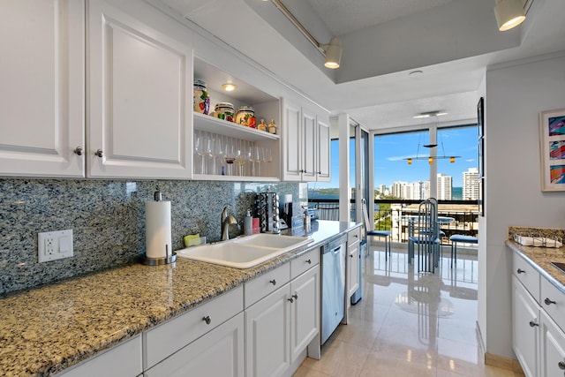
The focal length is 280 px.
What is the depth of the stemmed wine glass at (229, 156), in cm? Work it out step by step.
Endpoints: (230, 139), (228, 176)
Actual span ~ 27.3 cm
Span in pixels = sqrt((230 - 228)**2 + (176 - 139)**2) = 37 px
Depth = focal length * actual span / span in pixels = 280 * 27.3 / 37 = 206.6 cm
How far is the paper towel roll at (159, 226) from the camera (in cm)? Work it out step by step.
Endpoints: (158, 201), (158, 258)
Actual span ~ 29.5 cm
Span in pixels = 258 - 201 = 57 px
Depth = focal length * actual span / span in pixels = 280 * 29.5 / 57 = 144.9 cm
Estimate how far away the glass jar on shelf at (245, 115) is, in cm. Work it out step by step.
Endpoints: (245, 106), (245, 126)
Actual span ~ 15.8 cm
Span in pixels = 126 - 106 = 20 px
Depth = focal length * actual span / span in pixels = 280 * 15.8 / 20 = 221.2 cm
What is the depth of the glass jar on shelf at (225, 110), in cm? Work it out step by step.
Endpoints: (213, 114), (235, 114)
Actual span ~ 15.5 cm
Span in pixels = 235 - 213 = 22 px
Depth = focal length * actual span / span in pixels = 280 * 15.5 / 22 = 197.3 cm
